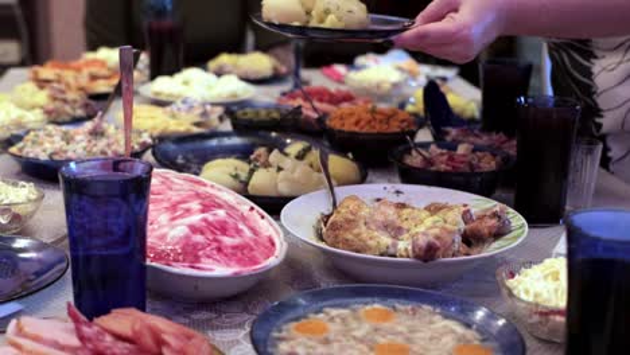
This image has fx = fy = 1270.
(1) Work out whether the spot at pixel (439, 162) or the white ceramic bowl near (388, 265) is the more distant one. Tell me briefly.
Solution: That's the spot at pixel (439, 162).
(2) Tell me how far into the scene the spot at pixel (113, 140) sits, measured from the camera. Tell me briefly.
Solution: Roughly 1.65m.
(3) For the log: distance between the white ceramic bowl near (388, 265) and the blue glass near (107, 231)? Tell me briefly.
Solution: The distance is about 0.27m.
